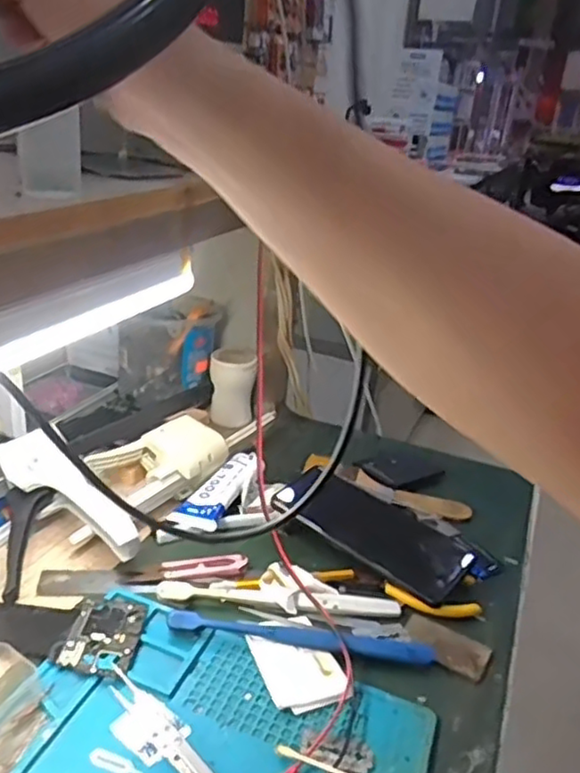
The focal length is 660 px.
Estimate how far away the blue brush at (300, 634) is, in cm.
47.0
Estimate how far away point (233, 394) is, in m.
0.76
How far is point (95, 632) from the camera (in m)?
0.47
